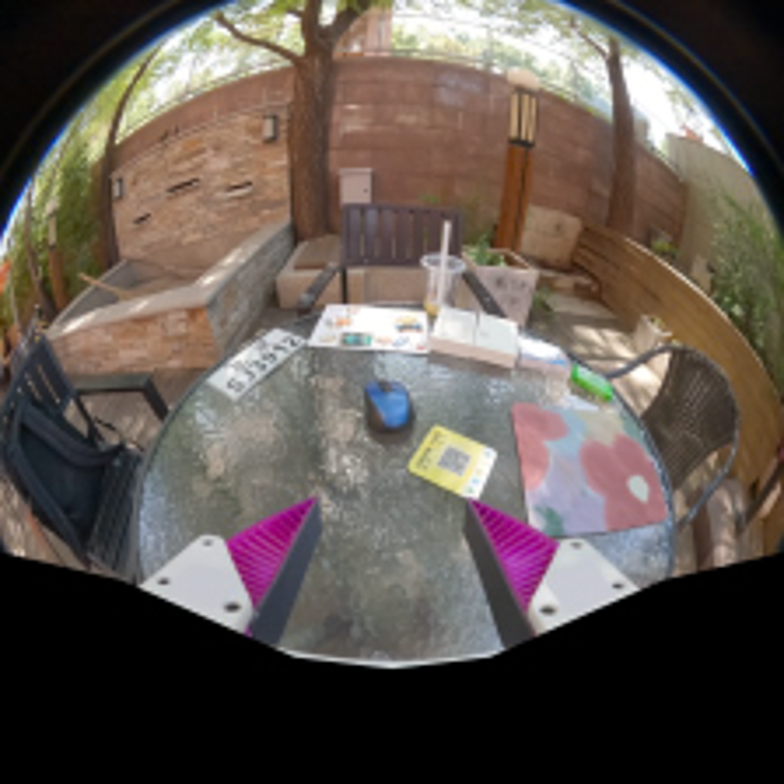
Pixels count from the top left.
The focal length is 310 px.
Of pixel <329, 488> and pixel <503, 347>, pixel <329, 488> is lower.
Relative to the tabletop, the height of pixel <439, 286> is 6.9 cm.
